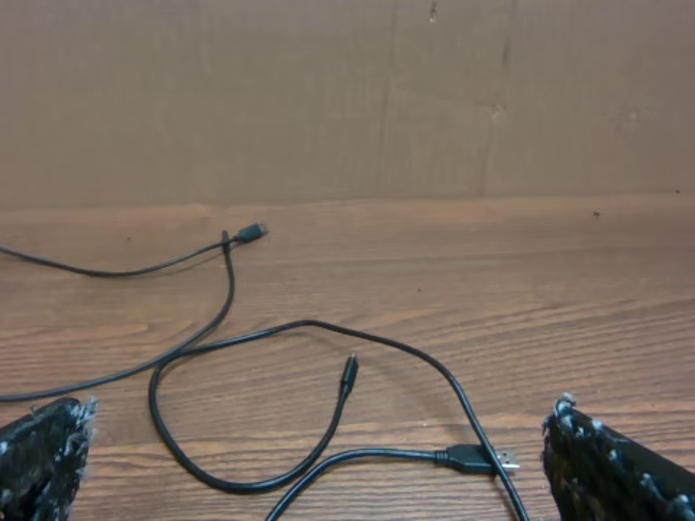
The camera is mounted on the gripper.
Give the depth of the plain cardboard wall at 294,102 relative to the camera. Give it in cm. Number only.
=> 56
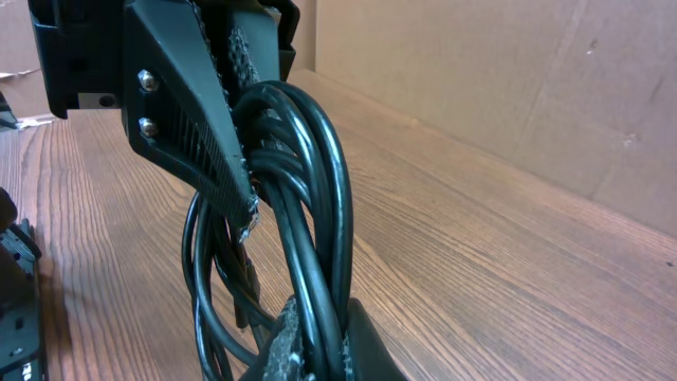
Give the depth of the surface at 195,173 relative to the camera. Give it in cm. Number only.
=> 12
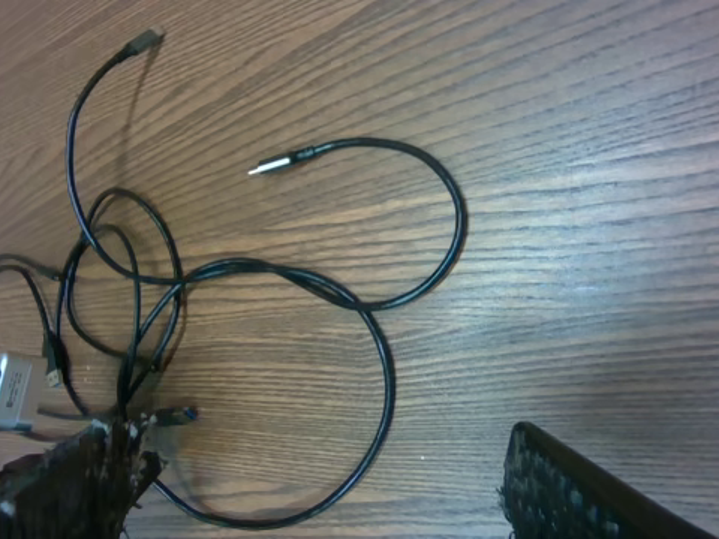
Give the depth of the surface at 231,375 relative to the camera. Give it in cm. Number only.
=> 32
